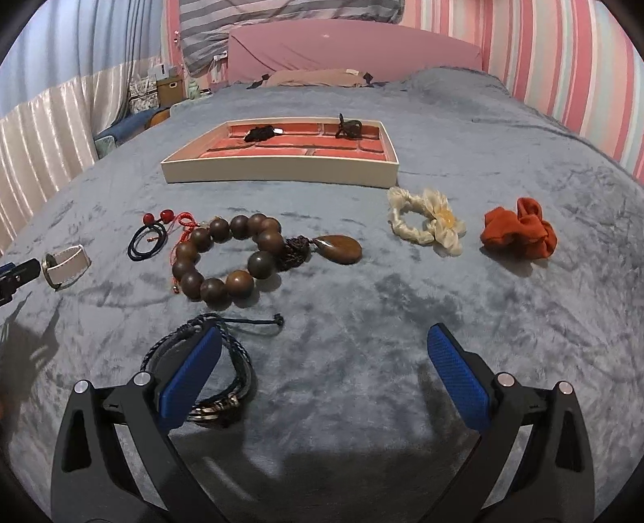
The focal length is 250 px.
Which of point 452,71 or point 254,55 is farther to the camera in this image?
point 254,55

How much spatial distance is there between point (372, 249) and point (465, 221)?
12.7 centimetres

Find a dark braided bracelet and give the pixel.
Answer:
(244, 371)

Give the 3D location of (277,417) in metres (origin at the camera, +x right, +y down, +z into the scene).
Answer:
(-0.024, 0.085, 0.117)

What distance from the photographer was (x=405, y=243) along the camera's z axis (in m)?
0.22

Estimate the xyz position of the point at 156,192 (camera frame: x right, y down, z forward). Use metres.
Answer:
(-0.238, -0.099, 0.297)

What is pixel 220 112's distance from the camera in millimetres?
722

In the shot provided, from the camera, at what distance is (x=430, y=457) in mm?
95

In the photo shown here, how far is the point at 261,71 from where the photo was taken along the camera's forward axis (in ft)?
4.80

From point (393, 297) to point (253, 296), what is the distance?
0.10 meters

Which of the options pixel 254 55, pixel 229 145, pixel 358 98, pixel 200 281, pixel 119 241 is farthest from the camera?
pixel 254 55

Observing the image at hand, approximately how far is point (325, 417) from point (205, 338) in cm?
7.7

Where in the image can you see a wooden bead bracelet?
(228, 258)

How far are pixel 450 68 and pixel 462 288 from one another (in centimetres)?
184.4

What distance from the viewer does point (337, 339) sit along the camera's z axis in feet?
0.50

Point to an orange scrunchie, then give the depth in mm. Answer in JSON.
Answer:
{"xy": [520, 233], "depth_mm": 161}

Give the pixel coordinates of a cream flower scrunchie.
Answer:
(426,225)

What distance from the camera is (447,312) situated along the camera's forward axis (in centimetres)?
16.5

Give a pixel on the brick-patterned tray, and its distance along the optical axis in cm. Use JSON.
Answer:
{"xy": [281, 166], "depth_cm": 28.6}

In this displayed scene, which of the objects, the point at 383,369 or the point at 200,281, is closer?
the point at 383,369

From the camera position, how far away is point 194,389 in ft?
0.25

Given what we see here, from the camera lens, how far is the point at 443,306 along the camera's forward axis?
0.556ft
